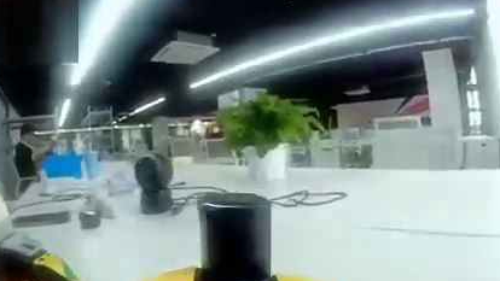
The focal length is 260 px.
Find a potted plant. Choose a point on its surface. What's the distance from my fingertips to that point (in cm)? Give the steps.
Where the fingertips would meet: pixel (268, 254), depth ≈ 12.8 cm
Potted plant: pixel (268, 123), depth ≈ 83.2 cm
Forward = object depth - fingertip depth = 83.2 - 12.8 = 70.4 cm
Right of the fingertips ≈ 5.8 cm
Down from the fingertips ≈ -14.4 cm
Straight-line distance = sqrt(forward^2 + right^2 + down^2) = sqrt(70.4^2 + 5.8^2 + (-14.4)^2) = 72.1 cm
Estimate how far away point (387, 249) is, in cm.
29.3
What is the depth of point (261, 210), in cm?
10.0
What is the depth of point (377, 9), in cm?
292.5
